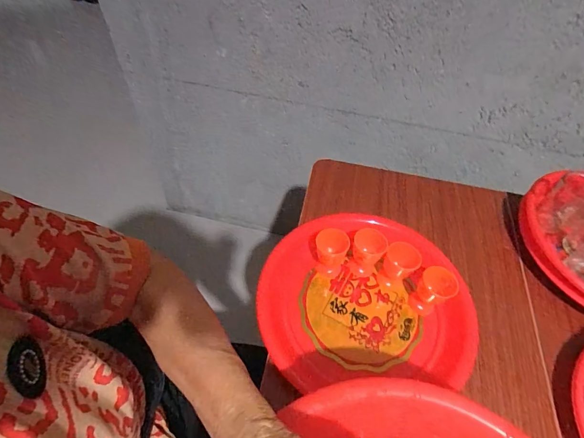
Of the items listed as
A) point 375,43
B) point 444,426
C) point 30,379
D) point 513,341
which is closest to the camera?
point 30,379

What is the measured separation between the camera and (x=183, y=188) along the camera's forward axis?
1103mm

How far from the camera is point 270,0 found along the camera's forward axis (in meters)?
0.658

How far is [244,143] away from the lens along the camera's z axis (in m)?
0.921

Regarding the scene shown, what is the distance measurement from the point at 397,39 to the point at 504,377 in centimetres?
55.4

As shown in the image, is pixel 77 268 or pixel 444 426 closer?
pixel 77 268

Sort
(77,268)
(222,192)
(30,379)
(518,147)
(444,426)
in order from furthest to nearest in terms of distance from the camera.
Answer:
1. (222,192)
2. (518,147)
3. (444,426)
4. (77,268)
5. (30,379)

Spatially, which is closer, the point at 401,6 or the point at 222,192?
the point at 401,6

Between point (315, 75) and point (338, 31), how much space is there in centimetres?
9.6

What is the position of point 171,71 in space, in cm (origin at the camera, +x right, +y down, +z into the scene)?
(-26.6, -32.8, 80.1)

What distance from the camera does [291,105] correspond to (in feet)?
2.627

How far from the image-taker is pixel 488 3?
1.858ft

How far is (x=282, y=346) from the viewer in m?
0.406

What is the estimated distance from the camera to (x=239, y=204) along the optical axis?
1117 mm

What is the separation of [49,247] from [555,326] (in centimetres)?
56.7

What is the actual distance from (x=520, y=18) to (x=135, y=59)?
743mm

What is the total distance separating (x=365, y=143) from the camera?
2.763 feet

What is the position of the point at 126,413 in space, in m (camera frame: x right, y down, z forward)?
(-0.143, 0.169, 0.314)

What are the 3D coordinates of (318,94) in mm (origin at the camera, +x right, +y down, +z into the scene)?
(56, -263, 766)

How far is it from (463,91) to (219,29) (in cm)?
48.6

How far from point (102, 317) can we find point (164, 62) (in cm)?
65.3

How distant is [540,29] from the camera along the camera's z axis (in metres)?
0.587
